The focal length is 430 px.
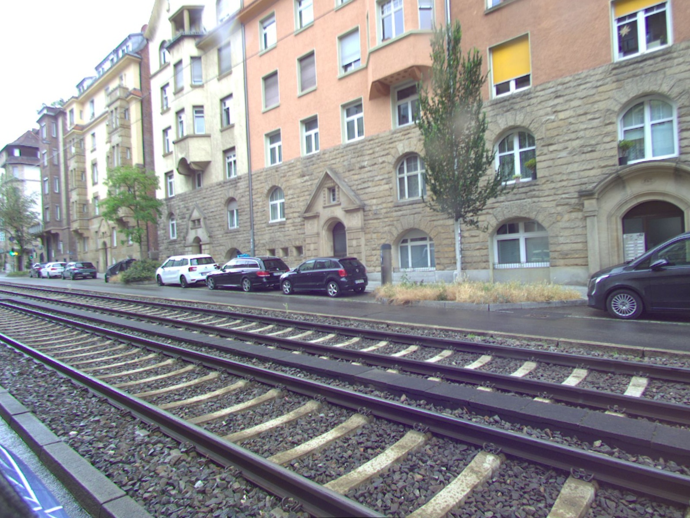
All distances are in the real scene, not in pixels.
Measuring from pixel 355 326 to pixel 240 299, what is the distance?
8.06 metres

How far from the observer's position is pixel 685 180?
1210 centimetres

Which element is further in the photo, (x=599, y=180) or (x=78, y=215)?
(x=78, y=215)

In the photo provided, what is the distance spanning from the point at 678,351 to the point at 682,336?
12.1 inches

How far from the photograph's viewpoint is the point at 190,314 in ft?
41.0

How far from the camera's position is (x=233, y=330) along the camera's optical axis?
388 inches

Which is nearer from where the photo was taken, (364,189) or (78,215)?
(364,189)

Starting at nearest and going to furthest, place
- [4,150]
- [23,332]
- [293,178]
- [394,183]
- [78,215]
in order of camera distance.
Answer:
[23,332] < [394,183] < [293,178] < [78,215] < [4,150]

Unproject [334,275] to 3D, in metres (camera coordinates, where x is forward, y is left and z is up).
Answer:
(15.52, 0.37, -0.57)

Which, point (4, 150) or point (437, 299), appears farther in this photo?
point (4, 150)

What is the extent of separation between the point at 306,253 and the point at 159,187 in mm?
18014

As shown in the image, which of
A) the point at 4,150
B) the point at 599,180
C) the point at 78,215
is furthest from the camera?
the point at 4,150

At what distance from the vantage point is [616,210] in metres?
13.3

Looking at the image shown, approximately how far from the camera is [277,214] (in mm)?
25145

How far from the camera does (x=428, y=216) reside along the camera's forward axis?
708 inches

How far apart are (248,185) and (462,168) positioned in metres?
16.8

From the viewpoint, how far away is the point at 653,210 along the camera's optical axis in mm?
13064

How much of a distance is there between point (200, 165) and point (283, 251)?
9.99 meters

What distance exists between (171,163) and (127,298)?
18.4 metres

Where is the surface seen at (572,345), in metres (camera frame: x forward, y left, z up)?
(14.09, -7.61, -2.79)

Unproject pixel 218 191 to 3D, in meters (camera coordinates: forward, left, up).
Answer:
(29.00, 8.42, 4.38)

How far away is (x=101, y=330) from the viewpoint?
9.30 meters

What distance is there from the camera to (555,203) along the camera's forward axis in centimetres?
1449
